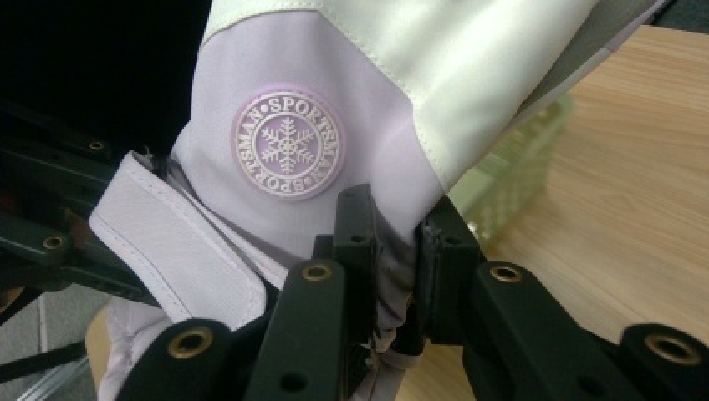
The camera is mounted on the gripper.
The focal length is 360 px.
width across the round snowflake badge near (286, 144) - 1.1 in
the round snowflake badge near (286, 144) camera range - 3.6 in
